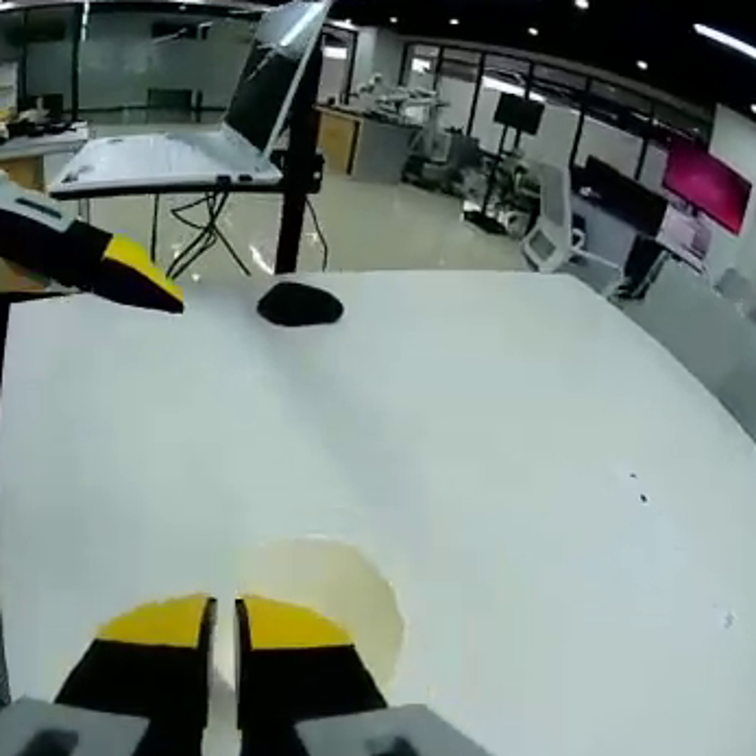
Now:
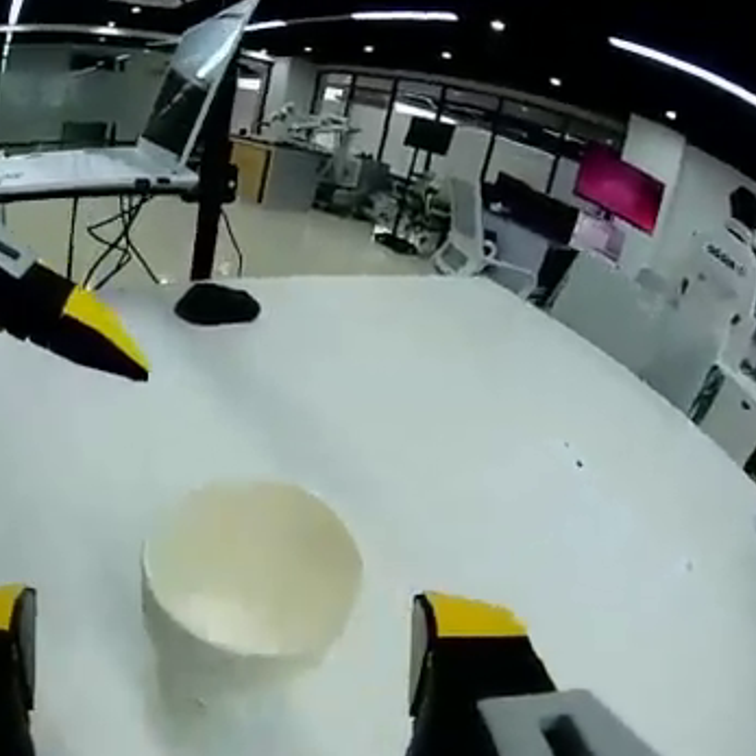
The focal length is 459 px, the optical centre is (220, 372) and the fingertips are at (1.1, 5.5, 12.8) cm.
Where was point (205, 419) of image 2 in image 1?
[279, 427]
